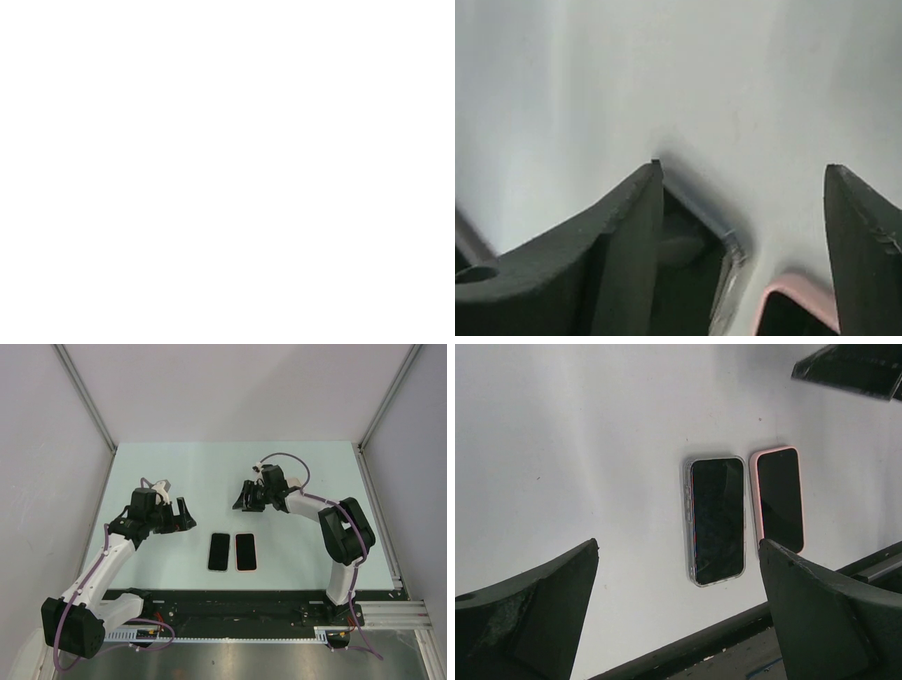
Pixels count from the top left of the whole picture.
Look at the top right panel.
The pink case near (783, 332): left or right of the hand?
right
